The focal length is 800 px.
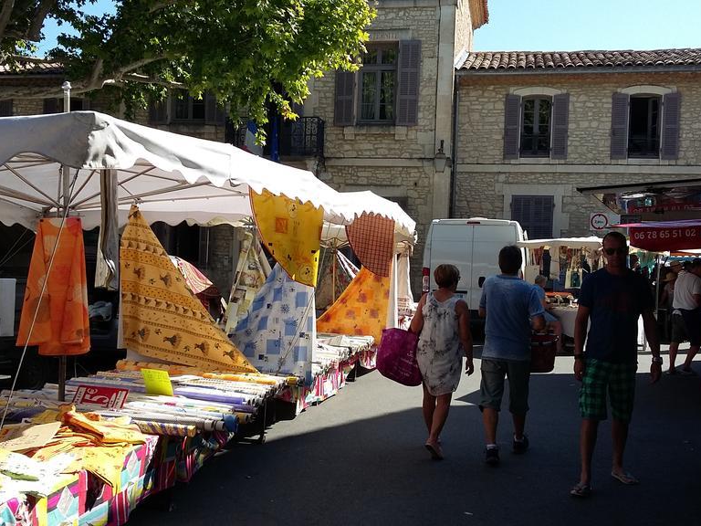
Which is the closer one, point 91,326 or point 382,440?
point 382,440

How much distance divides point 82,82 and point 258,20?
10.2ft

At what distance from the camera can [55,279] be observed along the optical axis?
502 centimetres

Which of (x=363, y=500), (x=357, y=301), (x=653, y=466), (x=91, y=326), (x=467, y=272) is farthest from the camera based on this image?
(x=467, y=272)

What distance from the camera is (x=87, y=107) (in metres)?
23.7

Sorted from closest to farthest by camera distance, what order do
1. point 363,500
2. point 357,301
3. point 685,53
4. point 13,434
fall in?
point 13,434
point 363,500
point 357,301
point 685,53

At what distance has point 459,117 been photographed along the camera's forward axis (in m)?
21.2

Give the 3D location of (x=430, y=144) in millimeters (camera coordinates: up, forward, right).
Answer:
(3108, 21032, 2097)

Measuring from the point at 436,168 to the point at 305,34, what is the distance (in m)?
8.70

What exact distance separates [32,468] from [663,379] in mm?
9339

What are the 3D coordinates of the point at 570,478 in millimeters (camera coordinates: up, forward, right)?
(-1553, 5776, 1585)

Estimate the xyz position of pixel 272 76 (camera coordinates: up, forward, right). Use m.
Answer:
(3.06, 13.05, -1.28)

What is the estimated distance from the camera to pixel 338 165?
70.5ft

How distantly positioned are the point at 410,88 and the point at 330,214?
14.0 meters

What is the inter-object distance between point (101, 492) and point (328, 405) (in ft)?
15.7

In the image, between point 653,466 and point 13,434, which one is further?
point 653,466

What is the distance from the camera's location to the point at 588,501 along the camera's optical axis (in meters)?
5.22

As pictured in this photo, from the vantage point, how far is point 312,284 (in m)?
7.62

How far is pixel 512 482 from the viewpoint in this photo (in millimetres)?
5646

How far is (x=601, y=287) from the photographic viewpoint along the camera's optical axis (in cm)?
547

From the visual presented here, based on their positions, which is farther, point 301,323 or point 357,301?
point 357,301

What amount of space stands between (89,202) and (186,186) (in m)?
1.21

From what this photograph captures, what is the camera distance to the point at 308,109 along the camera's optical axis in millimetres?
21621
